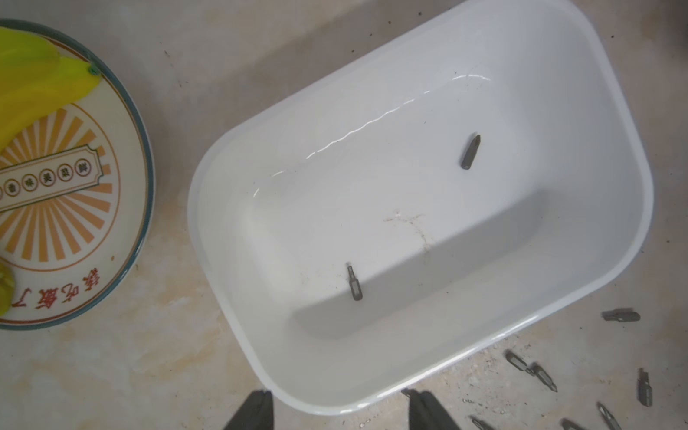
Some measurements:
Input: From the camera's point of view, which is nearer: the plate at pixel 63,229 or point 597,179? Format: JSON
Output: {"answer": "point 597,179"}
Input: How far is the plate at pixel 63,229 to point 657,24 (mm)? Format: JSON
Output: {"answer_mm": 458}
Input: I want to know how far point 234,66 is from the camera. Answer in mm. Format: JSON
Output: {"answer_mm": 214}
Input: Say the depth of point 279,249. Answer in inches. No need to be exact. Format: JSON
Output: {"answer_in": 9}
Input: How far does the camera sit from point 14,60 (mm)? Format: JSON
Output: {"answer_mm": 152}
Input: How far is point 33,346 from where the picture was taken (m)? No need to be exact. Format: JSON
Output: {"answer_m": 0.21}
